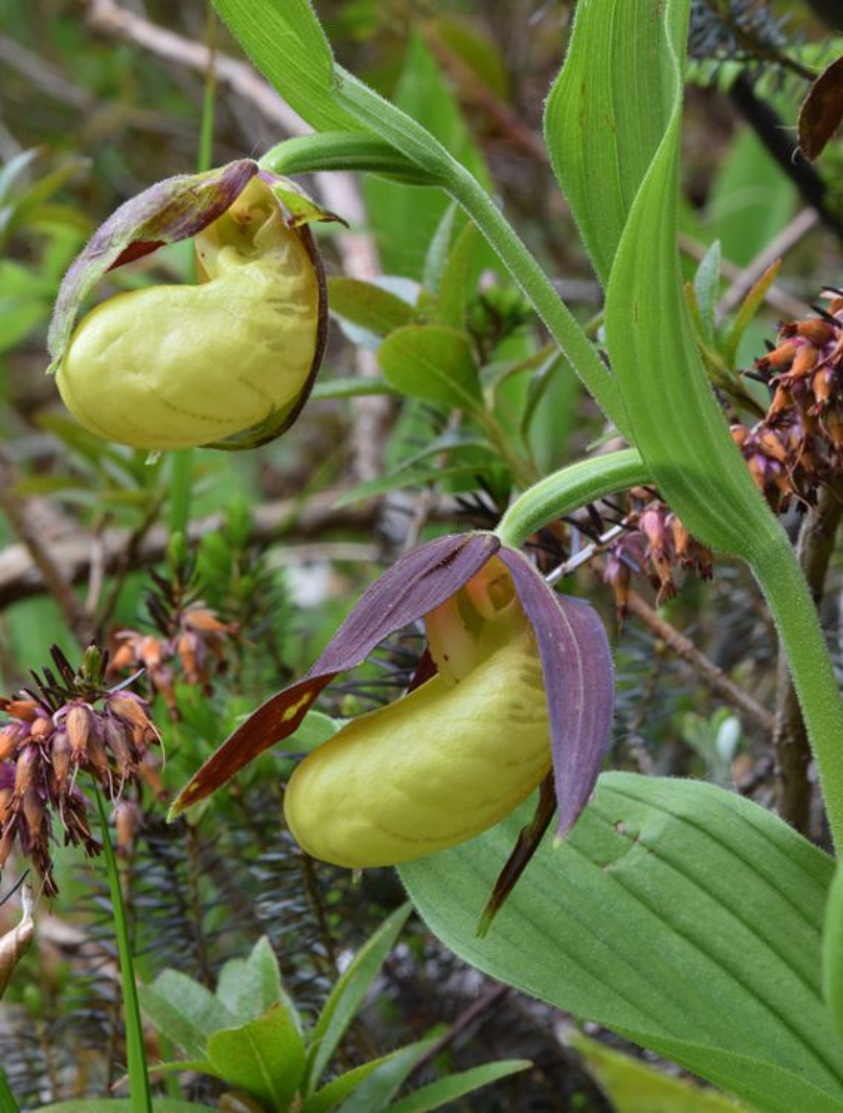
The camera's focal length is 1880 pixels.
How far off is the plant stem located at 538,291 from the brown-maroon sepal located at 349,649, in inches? 2.3 inches.
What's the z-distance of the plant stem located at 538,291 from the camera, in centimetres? 26.2 centimetres.
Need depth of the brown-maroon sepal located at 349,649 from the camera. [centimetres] 24.2 centimetres.
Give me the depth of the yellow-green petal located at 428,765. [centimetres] 23.5 centimetres.
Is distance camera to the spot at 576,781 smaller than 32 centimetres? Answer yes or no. Yes.
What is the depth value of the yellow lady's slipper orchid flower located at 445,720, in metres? 0.240 metres.
